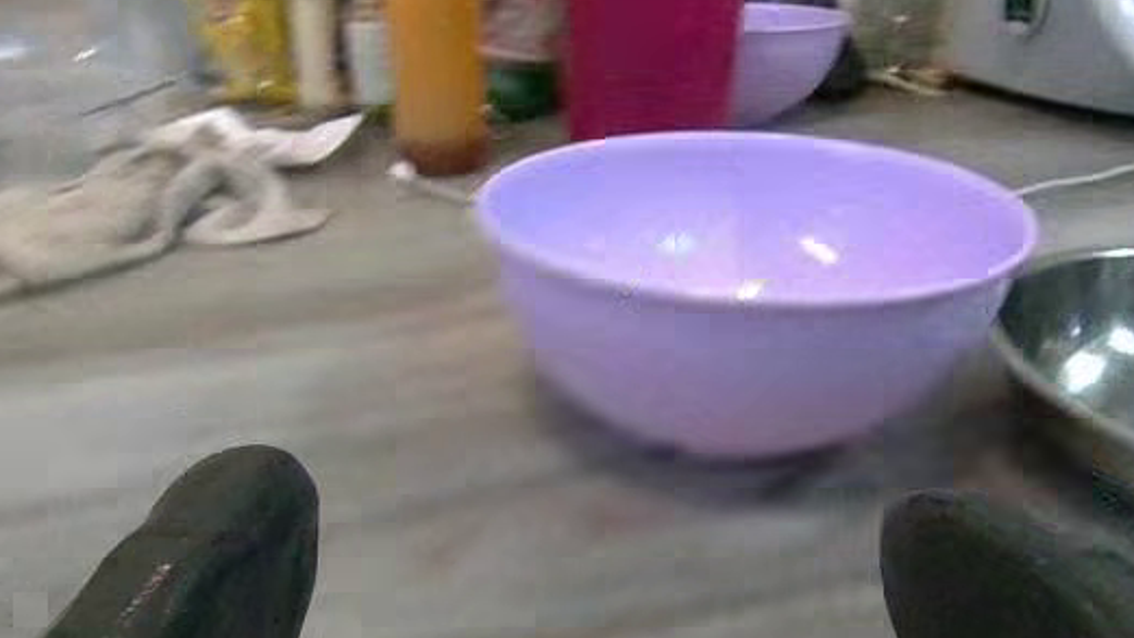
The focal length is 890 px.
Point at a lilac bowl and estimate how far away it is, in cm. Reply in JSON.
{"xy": [697, 305], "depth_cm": 18.3}
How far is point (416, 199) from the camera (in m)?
0.449
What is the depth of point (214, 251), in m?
0.390
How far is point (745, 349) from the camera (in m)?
0.188
